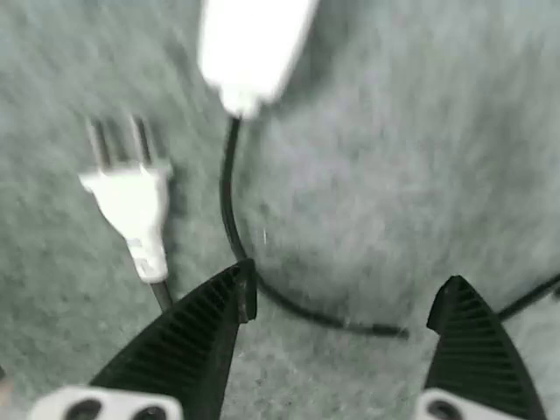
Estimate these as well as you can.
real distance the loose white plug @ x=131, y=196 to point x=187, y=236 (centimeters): 2.5
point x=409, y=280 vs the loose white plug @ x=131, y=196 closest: loose white plug @ x=131, y=196
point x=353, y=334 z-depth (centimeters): 15.9
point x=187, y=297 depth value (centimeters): 10.3
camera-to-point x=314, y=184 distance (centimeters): 13.1
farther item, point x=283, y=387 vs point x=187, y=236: point x=283, y=387
